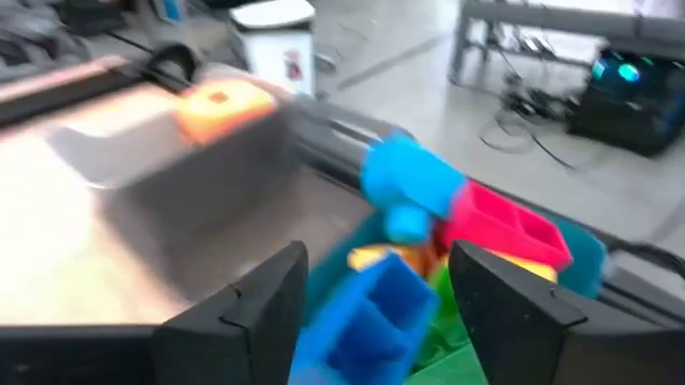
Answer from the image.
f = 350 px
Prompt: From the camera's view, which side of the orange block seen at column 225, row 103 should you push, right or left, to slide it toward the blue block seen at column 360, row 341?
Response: Left.

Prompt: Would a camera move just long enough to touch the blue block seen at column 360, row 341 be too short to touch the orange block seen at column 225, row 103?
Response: Yes.

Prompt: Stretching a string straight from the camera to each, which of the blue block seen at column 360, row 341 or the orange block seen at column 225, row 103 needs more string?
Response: The orange block.

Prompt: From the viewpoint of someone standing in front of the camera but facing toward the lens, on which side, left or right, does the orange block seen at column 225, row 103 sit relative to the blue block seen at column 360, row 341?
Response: Right.

